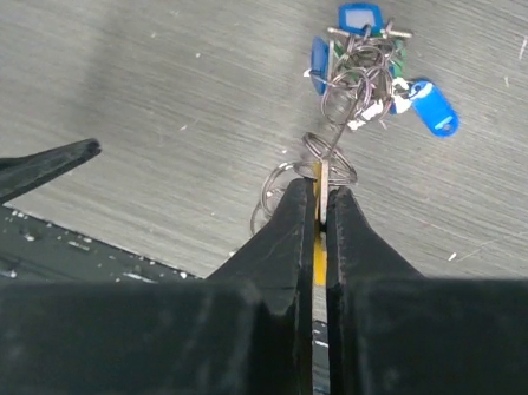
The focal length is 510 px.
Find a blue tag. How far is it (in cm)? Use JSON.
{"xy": [432, 107], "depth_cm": 37.6}
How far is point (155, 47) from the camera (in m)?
0.371
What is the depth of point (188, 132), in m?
0.387
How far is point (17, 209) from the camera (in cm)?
40.6
